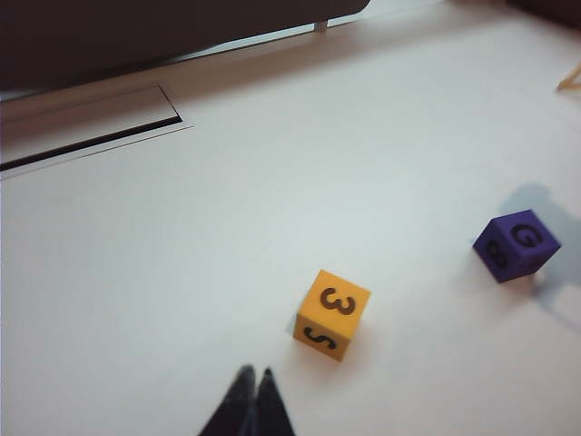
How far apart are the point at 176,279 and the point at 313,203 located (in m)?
0.18

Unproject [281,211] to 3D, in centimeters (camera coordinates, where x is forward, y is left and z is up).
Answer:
(49.0, 1.9, 1.0)

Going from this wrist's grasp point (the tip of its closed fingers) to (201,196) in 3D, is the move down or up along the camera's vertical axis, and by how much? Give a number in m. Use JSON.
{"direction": "up", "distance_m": 0.065}

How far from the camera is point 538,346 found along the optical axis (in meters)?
0.41

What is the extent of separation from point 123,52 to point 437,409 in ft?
1.99

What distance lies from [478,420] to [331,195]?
0.28 meters

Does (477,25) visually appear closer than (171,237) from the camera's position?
No

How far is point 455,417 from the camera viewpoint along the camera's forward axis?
359 millimetres

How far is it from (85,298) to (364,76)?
0.53 m

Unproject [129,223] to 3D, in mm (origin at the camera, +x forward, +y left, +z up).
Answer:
(461, 188, -5)

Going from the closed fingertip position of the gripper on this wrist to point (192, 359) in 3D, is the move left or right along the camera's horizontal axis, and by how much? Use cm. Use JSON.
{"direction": "left", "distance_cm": 8.6}

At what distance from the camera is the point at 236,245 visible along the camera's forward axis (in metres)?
0.45

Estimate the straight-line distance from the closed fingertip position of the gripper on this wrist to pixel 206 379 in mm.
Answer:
294

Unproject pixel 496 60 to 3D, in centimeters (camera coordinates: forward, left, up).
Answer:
(75.2, -35.9, 28.8)

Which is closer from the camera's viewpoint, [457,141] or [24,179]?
[24,179]

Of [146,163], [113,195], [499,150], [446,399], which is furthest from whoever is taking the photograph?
[499,150]

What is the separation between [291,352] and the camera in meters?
0.38

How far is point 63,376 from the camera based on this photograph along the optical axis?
0.35m

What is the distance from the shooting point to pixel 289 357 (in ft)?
1.24

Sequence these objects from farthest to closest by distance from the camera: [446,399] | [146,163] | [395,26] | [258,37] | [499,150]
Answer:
[395,26]
[258,37]
[499,150]
[146,163]
[446,399]

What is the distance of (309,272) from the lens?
0.44 m

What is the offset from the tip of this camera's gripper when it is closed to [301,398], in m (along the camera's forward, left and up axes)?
(0.263, -0.012, -0.117)

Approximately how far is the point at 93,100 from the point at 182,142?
160 millimetres

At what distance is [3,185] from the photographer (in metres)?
0.48

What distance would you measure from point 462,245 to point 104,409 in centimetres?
39.5

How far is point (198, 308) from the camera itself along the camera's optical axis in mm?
402

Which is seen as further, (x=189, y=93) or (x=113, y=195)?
(x=189, y=93)
